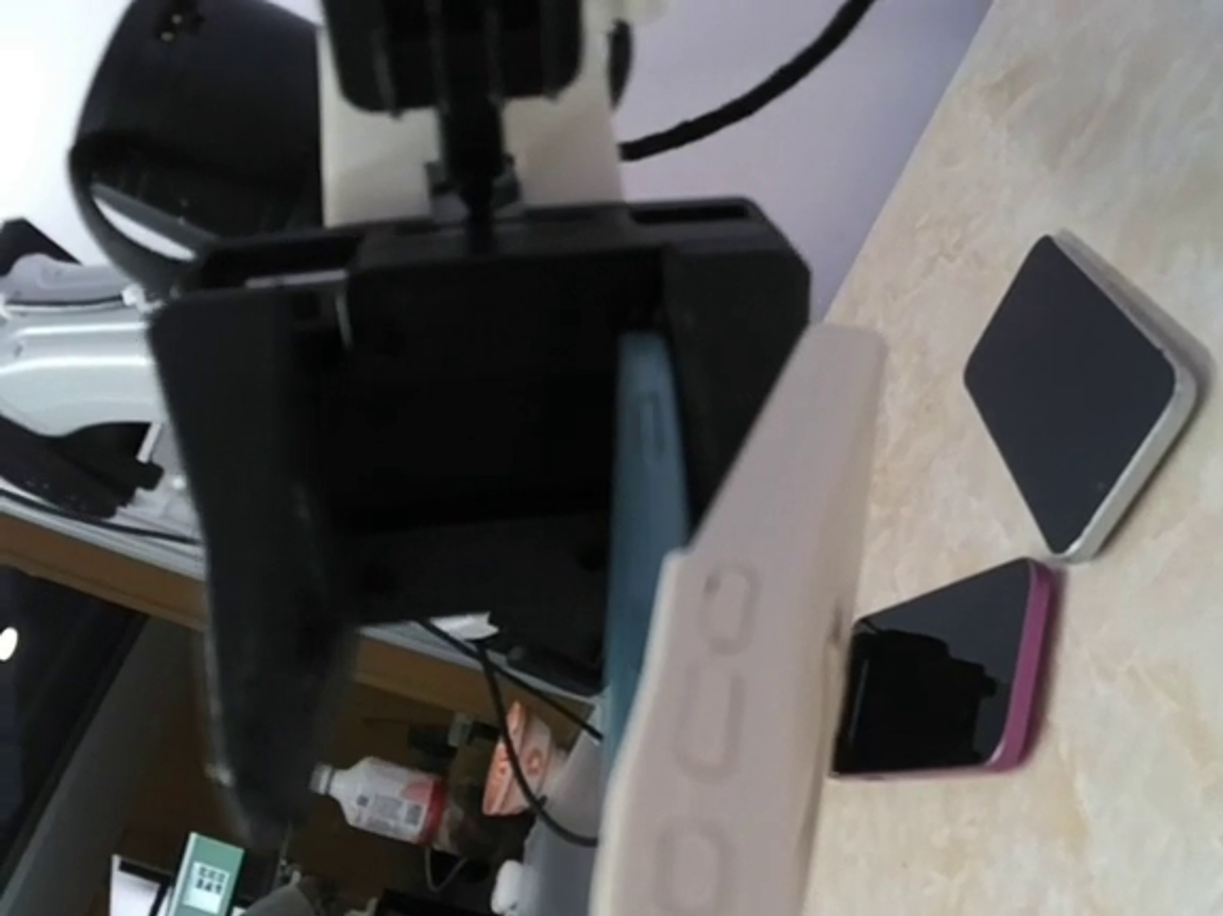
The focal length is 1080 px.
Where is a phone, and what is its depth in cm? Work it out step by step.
Position in the image: (1082, 382)
Edge pixels: (1014, 479), (1131, 302)
Span in the image = √((1131 − 1014)² + (479 − 302)²) = 212 px
Actual span ≈ 7.2 cm
Depth = focal length × actual span ÷ span in the image = 1080 × 7.2 ÷ 212 = 36.7 cm
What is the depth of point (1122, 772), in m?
0.276
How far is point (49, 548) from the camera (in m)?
1.676
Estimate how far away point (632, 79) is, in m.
0.637
